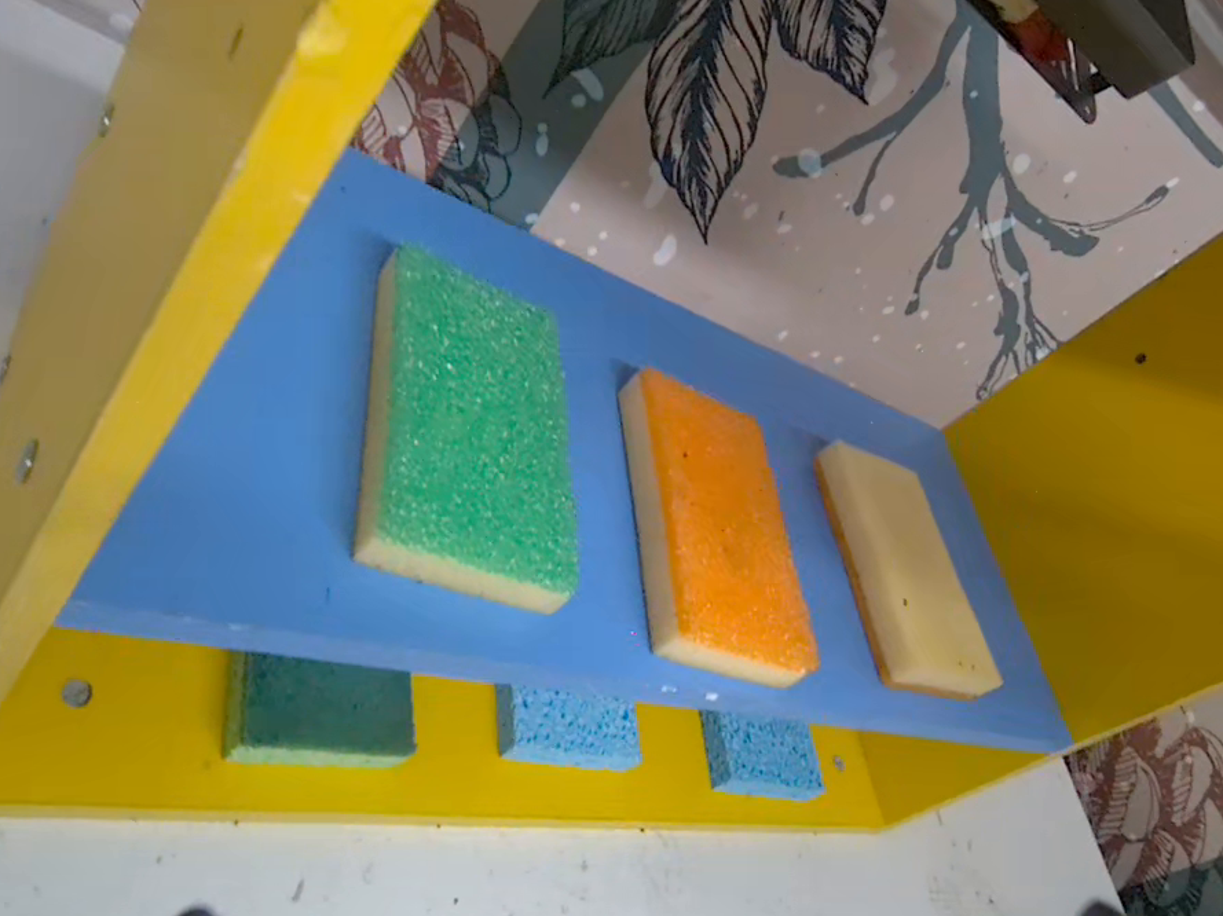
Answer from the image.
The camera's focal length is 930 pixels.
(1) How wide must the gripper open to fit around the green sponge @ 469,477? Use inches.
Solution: 2.8in
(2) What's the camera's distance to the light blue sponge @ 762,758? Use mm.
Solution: 519mm
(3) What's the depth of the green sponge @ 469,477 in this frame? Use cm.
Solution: 29.5cm
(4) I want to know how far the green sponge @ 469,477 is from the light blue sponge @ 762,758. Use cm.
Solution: 30.2cm
